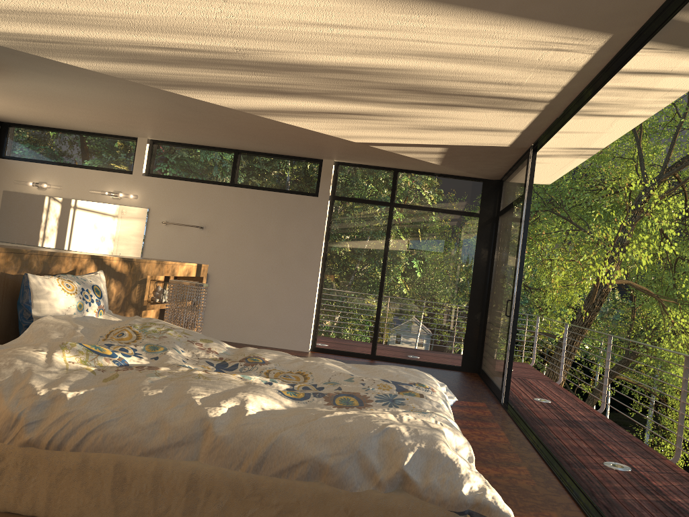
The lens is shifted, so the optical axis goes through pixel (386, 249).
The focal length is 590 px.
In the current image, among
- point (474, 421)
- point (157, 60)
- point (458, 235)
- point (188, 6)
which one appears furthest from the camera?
point (458, 235)

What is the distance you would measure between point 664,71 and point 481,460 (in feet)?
8.85

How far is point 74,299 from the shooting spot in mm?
2810

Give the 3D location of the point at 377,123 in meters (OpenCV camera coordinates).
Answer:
(-0.07, -1.01, 4.75)

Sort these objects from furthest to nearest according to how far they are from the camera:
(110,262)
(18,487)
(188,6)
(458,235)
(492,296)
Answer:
(458,235) > (492,296) > (110,262) > (188,6) > (18,487)

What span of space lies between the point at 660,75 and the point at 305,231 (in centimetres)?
480

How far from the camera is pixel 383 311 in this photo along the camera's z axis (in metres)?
7.65

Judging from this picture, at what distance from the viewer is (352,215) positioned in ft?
25.4

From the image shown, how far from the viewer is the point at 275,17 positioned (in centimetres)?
280

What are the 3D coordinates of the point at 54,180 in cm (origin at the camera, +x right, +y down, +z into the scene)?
(-434, -90, 778)

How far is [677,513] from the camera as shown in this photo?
3.16 metres

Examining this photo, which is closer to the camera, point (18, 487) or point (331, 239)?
point (18, 487)

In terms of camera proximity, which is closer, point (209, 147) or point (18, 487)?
point (18, 487)

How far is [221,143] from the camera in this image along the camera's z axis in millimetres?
7214

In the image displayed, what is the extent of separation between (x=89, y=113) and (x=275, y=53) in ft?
10.8

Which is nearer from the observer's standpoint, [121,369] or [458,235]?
[121,369]

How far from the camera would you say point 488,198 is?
25.2ft

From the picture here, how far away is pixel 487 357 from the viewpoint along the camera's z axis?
692cm

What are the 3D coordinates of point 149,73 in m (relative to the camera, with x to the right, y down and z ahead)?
(-1.38, -1.03, 3.48)

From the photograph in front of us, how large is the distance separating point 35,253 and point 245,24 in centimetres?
149

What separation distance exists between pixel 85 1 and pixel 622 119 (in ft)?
13.1

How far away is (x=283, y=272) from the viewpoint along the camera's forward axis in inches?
300

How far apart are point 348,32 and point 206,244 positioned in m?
5.24
